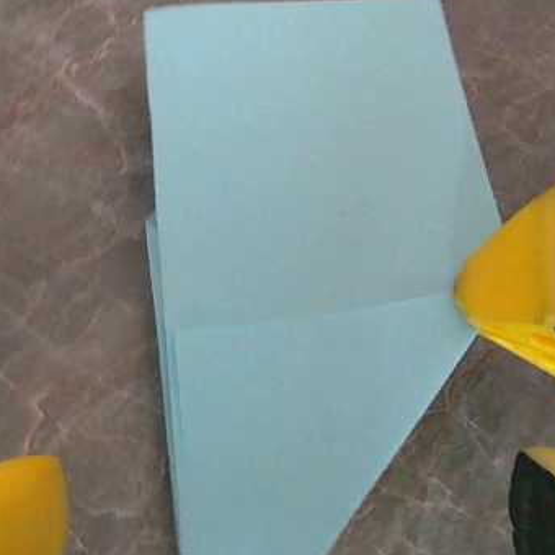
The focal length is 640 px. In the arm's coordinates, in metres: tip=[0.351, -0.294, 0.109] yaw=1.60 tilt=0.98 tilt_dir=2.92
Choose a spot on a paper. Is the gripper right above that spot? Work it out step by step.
Paper: pixel (301, 230)
Where the gripper would land: (179, 528)
Gap right in the image: about 0.026 m
Gap up in the image: about 0.079 m
Image right, in the arm's axes = (cos(yaw), sin(yaw)) = (cos(1.60), sin(1.60)) = (-0.029, 1.000)
Image up, in the arm's axes = (-sin(yaw), cos(yaw)) = (-1.000, -0.029)
Move = gap right * image right + gap up * image up = 0.026 * (-0.029, 1.000) + 0.079 * (-1.000, -0.029) = (-0.080, 0.024) m
Goal = tip + move = (0.351, -0.294) + (-0.080, 0.024) = (0.271, -0.270) m
Length of the move = sqrt((-0.080)^2 + 0.024^2) = 0.084 m
Lined up (within 0.02 m)? 0.084 >= 0.02, so no
